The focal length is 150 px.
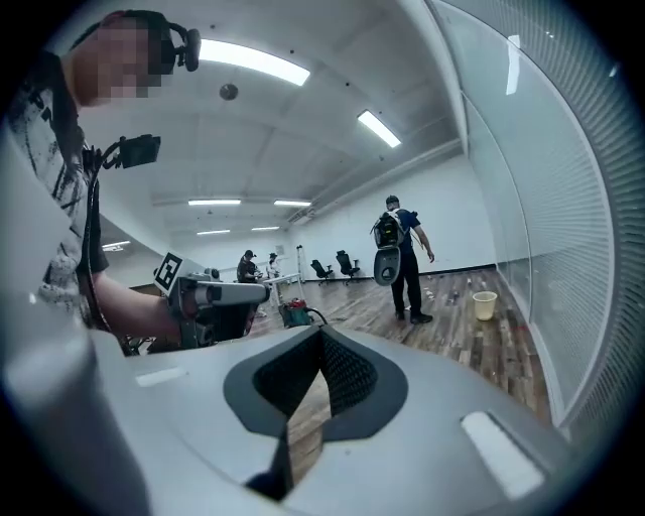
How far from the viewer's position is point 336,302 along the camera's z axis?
10.815 ft

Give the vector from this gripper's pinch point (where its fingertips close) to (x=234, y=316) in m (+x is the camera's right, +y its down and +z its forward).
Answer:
(-0.130, 0.044, 0.106)

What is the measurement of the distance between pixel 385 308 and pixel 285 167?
406.9cm

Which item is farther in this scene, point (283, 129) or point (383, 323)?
point (283, 129)

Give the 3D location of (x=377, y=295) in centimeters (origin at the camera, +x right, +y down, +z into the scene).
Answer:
(118.5, 87.3, 311.3)

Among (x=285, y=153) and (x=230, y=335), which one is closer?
(x=230, y=335)

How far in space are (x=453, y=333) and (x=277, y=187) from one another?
5260 millimetres

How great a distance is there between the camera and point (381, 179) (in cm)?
348.7

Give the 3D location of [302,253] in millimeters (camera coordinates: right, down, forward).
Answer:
(-900, -67, 7250)

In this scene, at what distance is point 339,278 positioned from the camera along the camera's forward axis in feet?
18.70

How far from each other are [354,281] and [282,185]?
3.89 metres

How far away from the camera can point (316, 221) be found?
6.16 metres

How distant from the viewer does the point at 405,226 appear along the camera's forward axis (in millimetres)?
1695

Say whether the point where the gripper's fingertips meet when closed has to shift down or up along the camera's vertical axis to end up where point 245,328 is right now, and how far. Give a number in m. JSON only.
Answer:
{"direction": "down", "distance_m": 0.066}

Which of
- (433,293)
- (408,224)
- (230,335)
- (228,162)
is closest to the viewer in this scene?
(230,335)

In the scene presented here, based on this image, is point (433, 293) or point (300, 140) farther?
point (300, 140)

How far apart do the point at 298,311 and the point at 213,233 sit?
16.510 ft

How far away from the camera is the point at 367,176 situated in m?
4.03

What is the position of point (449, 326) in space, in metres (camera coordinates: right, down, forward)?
(1.449, 0.805, 1.349)

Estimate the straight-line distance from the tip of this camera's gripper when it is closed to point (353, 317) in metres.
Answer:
2.49

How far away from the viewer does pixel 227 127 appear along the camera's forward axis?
2.08 meters

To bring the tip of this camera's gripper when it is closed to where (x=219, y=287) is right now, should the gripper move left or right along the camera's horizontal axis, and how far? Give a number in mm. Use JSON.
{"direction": "left", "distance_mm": 136}

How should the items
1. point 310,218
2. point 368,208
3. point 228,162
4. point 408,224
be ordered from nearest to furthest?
point 408,224 → point 228,162 → point 368,208 → point 310,218

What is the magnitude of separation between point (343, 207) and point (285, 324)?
13.343ft

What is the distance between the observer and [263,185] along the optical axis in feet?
14.02

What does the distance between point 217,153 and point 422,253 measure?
5.30 meters

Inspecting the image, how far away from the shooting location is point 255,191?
4.42 m
